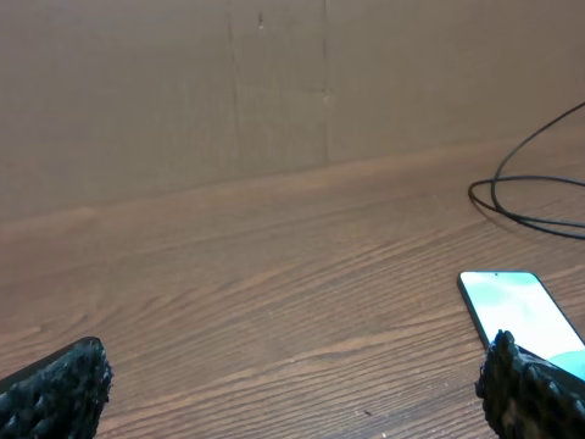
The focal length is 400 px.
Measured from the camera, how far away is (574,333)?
0.31 m

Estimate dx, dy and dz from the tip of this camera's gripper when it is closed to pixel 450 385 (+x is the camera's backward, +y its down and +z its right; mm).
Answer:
(-190, 88, 114)

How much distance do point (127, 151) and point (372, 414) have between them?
456 millimetres

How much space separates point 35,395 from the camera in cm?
7.1

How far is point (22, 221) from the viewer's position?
0.54m

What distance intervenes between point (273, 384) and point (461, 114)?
1.976 ft

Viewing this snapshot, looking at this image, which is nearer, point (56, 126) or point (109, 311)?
point (109, 311)

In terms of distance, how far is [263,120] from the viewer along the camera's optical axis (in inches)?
23.18

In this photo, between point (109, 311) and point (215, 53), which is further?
point (215, 53)

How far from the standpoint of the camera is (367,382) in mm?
292

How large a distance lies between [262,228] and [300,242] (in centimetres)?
5.7

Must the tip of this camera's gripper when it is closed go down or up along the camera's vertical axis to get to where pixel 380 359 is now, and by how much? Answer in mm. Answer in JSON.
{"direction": "down", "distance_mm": 77}

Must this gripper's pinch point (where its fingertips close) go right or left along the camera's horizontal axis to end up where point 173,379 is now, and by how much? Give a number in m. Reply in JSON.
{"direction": "left", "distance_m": 0.092}

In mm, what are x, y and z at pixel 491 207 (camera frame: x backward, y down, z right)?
(-515, -15, 264)

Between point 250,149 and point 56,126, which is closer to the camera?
point 56,126

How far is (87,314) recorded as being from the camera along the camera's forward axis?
373mm

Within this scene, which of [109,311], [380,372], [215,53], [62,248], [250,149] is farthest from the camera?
[250,149]

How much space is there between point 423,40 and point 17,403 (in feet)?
2.23

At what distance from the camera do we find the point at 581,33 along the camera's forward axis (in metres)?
0.70

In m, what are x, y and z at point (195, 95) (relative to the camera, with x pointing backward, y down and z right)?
(-0.542, -0.168, -0.131)

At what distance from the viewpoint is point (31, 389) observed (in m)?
0.07

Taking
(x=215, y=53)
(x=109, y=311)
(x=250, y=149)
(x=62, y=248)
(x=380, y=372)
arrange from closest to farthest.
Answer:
(x=380, y=372) → (x=109, y=311) → (x=62, y=248) → (x=215, y=53) → (x=250, y=149)

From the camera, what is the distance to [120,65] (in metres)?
0.50

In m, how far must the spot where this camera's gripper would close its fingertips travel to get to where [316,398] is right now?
0.21

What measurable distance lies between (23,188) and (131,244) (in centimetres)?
18.1

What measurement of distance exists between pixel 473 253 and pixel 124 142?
463 millimetres

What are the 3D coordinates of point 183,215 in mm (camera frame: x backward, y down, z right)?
(-537, -6, -146)
